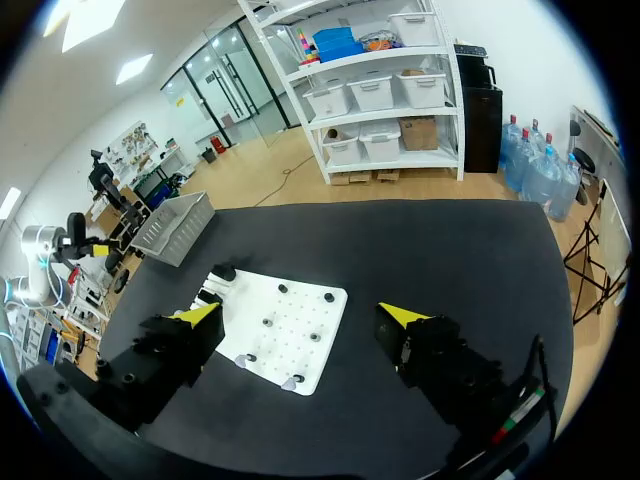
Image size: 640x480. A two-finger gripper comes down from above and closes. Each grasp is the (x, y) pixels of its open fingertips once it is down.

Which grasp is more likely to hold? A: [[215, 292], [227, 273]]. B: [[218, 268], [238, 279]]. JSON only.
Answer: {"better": "B", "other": "finger_hits_object"}

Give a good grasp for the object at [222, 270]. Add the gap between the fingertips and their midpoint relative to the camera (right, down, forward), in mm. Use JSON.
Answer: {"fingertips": [[211, 276], [243, 270]], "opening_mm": 88, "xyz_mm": [-160, 81, 394]}

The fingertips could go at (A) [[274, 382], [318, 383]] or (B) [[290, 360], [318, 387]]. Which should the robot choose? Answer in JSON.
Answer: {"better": "A", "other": "slips"}

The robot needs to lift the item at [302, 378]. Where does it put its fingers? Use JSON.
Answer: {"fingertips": [[288, 362], [302, 403]]}

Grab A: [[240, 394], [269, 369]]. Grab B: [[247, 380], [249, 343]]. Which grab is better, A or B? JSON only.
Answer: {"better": "B", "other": "misses"}

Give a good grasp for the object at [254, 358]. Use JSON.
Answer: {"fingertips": [[245, 350], [253, 374]]}

